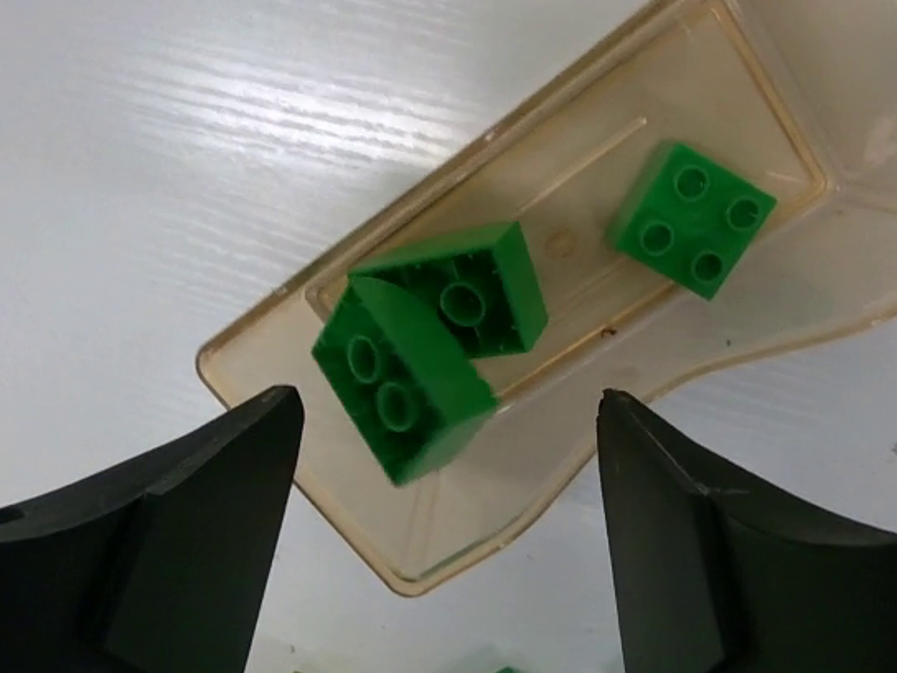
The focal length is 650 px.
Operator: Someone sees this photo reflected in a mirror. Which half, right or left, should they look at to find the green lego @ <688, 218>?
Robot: Left.
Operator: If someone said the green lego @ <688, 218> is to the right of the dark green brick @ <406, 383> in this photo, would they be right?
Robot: Yes.
